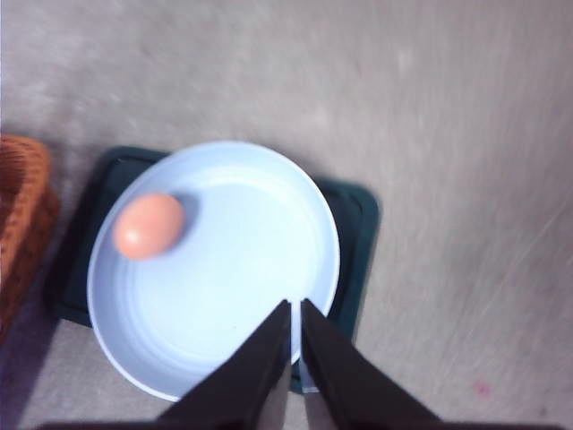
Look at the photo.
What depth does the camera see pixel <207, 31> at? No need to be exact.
Depth: 432 mm.

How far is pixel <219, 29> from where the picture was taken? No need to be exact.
430 mm or so.

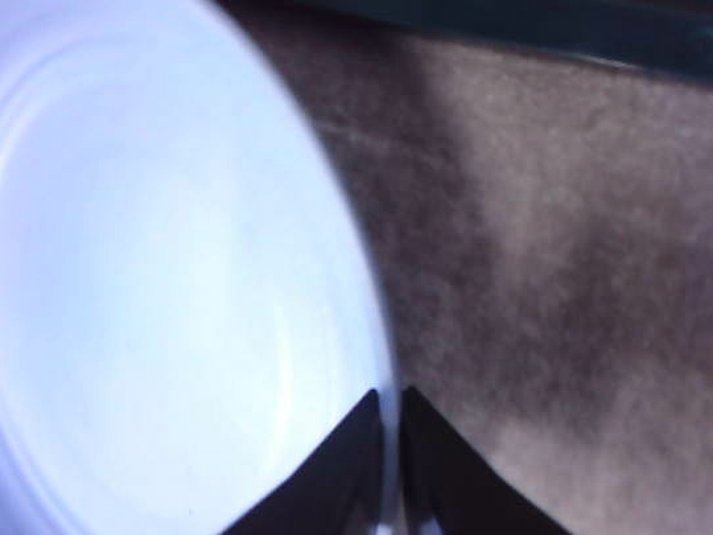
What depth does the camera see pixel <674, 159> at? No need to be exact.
Depth: 101 mm.

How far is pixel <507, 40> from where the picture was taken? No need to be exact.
109 mm or so.

